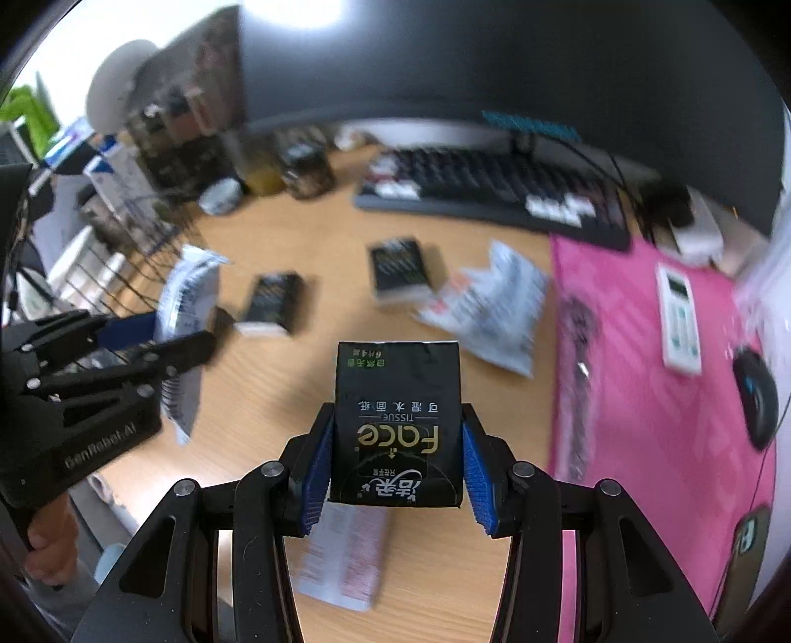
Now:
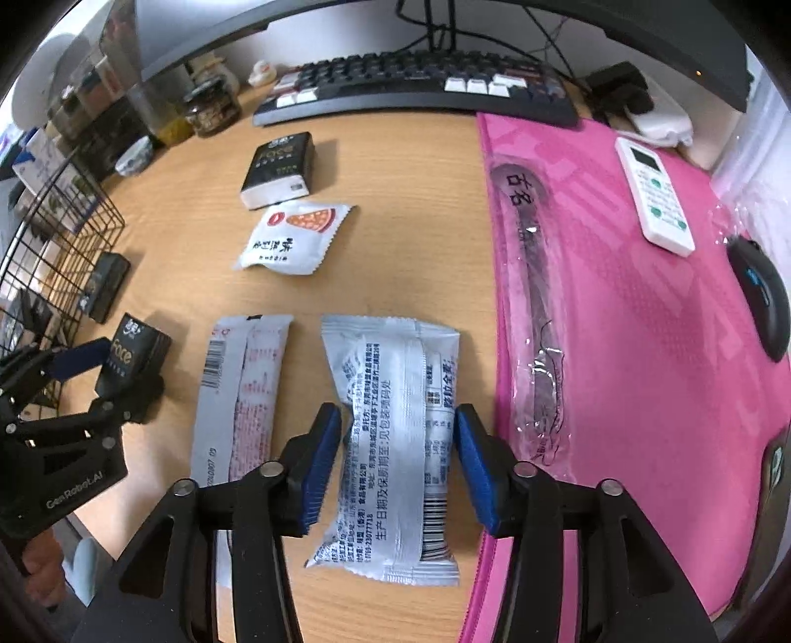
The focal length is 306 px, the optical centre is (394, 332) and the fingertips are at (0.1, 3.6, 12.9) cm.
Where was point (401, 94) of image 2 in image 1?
[491, 208]
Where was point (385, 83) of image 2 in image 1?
[478, 194]
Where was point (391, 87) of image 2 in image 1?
[483, 199]
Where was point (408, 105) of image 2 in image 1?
[496, 218]
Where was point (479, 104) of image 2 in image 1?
[553, 228]
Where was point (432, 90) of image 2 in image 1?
[517, 210]
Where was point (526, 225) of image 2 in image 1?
[581, 360]
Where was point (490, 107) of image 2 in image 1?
[561, 230]
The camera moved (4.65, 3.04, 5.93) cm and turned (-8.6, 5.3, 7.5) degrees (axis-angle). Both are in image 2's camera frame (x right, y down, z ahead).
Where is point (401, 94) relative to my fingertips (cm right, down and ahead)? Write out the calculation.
In image 1: (491, 208)
Lens distortion: too large to triangulate
Depth ≈ 20.4 cm
Right of the camera ≈ 0.6 cm
Down from the camera ≈ -20.4 cm
From the fingertips = (right, down, depth) - fingertips = (0.6, -20.4, 20.4) - (0.1, 3.6, 12.9) = (0.5, -24.0, 7.5) cm
Between the fingers? no
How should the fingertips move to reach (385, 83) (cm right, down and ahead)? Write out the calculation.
In image 1: (478, 194)
Lens distortion: too large to triangulate
Depth ≈ 20.5 cm
Right of the camera ≈ -0.8 cm
Down from the camera ≈ -22.1 cm
From the fingertips = (right, down, depth) - fingertips = (-0.8, -22.1, 20.5) - (0.1, 3.6, 12.9) = (-0.9, -25.7, 7.6) cm
Between the fingers? no
